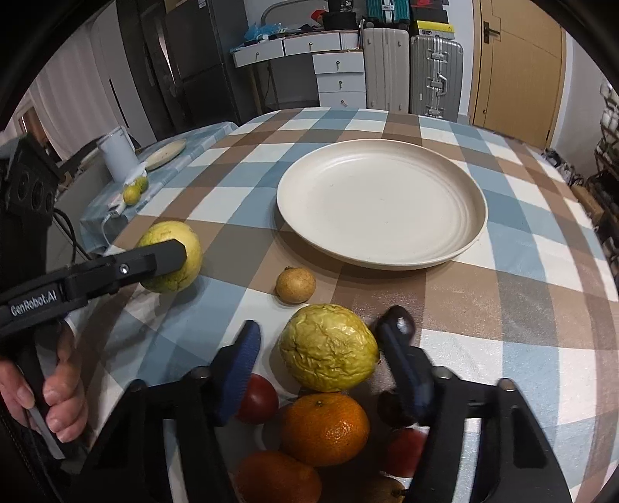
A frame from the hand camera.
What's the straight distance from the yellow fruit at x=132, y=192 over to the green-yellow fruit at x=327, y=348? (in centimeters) ~74.8 centimeters
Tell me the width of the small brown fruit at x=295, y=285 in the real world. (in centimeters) ~2.8 centimeters
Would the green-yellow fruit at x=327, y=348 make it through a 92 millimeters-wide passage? yes
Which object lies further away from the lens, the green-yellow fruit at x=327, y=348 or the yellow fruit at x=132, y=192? the yellow fruit
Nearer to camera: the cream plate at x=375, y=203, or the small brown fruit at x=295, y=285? the small brown fruit
